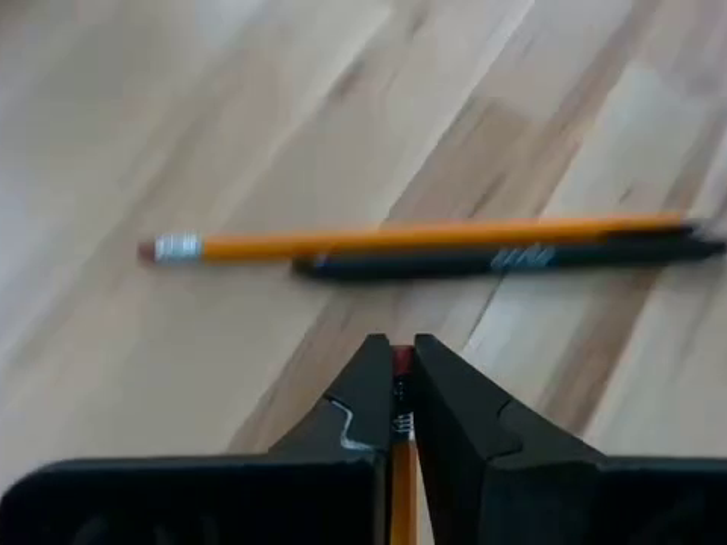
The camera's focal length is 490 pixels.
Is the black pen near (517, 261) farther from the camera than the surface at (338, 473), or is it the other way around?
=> The black pen near (517, 261)
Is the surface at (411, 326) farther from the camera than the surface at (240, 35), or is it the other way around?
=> The surface at (240, 35)
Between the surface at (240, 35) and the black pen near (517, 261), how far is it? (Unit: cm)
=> About 13.1 centimeters
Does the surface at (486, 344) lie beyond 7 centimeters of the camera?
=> Yes
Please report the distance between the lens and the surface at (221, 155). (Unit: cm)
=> About 16.9 centimeters
